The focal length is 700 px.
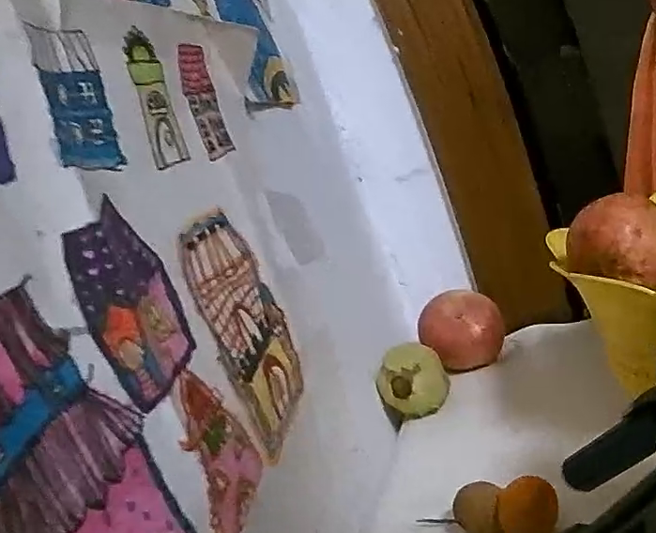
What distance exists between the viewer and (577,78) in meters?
0.784

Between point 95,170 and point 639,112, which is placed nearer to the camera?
point 95,170

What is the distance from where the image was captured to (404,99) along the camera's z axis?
58.2cm

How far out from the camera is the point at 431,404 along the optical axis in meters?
0.471

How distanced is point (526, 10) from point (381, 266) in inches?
15.90

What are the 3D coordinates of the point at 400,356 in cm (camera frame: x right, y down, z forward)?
(5.0, 6.2, 48.2)

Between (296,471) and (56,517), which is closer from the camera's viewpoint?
(56,517)

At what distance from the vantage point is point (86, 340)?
19.7 centimetres

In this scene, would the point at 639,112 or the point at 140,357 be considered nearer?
the point at 140,357

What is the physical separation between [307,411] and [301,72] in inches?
11.91

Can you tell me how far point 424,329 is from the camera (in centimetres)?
54.1

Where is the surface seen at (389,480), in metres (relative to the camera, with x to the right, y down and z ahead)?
(0.038, 0.127, 0.401)

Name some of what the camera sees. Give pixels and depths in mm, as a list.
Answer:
- wall drawings (8, 380): 164 mm
- orange fruit (528, 509): 289 mm

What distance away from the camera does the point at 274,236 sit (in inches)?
14.61

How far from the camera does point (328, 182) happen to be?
1.669 feet

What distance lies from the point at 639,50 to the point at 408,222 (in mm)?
466

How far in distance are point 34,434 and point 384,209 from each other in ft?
1.516

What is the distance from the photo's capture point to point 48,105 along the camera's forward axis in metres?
0.213
